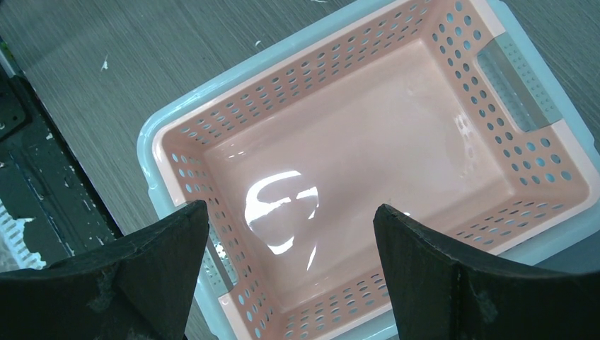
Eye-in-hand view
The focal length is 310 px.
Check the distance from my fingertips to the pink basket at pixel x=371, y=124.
Around 0.212 m, I'd say.
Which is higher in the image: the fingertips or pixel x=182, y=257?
The fingertips are higher in the image.
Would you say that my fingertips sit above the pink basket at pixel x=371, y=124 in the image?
No.
